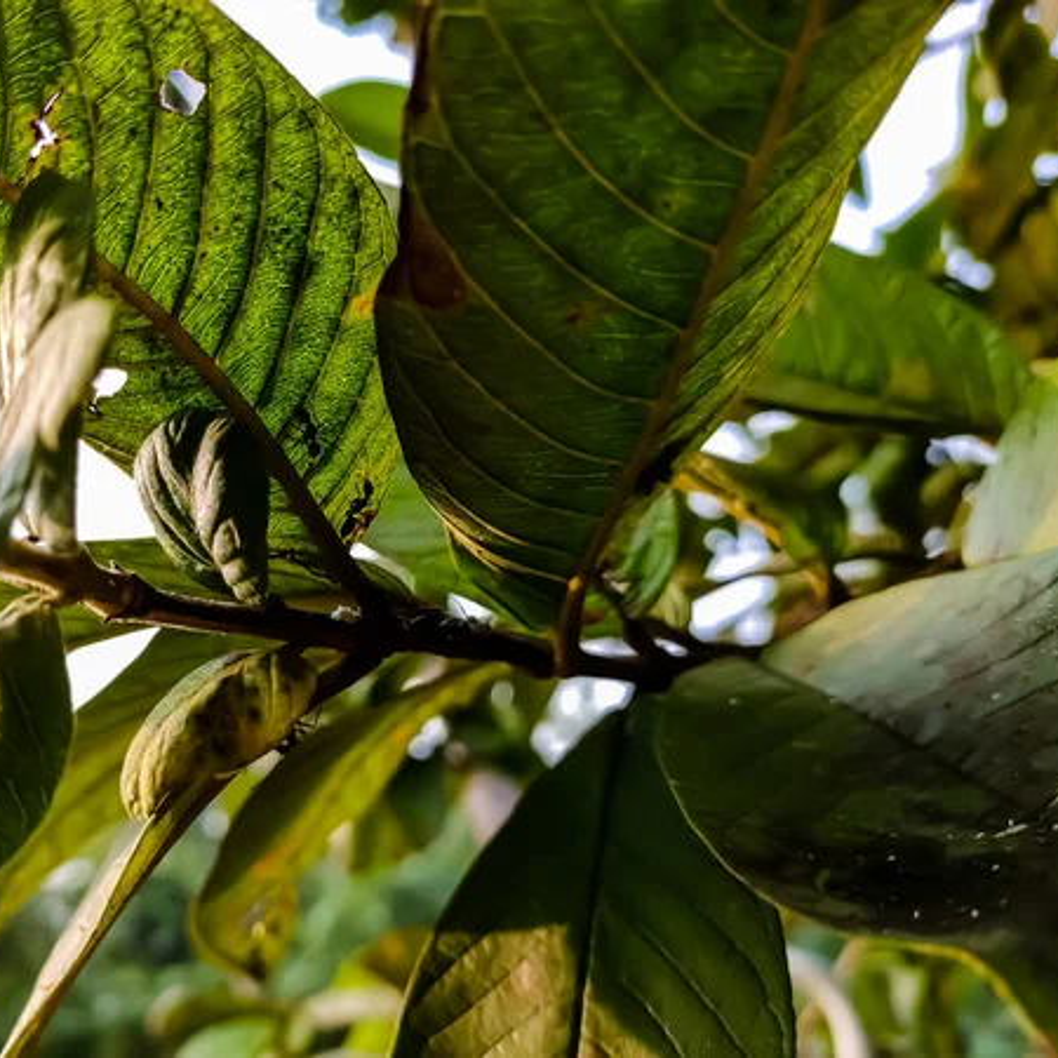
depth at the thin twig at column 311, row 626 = 23 centimetres
